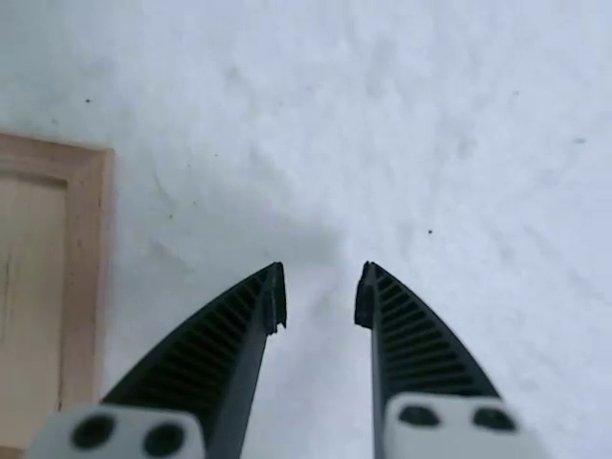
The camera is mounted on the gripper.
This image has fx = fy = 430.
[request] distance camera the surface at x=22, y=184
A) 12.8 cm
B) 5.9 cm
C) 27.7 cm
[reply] A) 12.8 cm
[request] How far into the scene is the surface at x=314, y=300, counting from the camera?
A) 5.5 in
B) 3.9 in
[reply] A) 5.5 in
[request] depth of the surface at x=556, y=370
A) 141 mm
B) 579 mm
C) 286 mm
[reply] A) 141 mm
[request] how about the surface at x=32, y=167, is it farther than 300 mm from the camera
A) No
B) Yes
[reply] A) No
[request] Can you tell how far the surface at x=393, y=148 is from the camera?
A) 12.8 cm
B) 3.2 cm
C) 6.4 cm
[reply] A) 12.8 cm
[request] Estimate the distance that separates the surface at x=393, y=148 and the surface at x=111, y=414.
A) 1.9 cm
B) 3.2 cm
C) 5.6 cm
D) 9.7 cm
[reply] D) 9.7 cm
